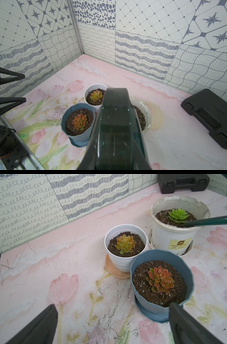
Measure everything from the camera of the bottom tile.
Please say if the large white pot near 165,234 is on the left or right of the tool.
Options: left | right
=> right
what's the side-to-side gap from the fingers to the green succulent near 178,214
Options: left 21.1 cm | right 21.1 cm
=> right 21.1 cm
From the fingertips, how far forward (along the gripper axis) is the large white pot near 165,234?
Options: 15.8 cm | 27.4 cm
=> 27.4 cm
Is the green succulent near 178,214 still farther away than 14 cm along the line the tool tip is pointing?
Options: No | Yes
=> Yes
